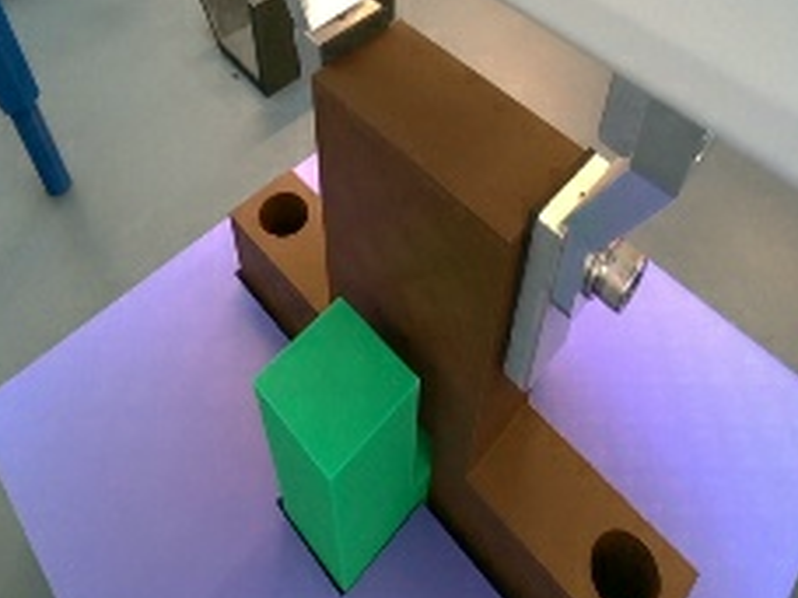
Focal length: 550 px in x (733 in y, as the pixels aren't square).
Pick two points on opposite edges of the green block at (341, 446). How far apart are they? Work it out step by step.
Real span ~ 6.0 cm
Opposite edges: (264, 368), (407, 512)
Apparent span = sqrt((407 - 264)**2 + (512 - 368)**2) = 203 px
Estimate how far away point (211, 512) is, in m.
0.179
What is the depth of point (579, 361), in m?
0.210
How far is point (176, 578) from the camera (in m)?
0.169
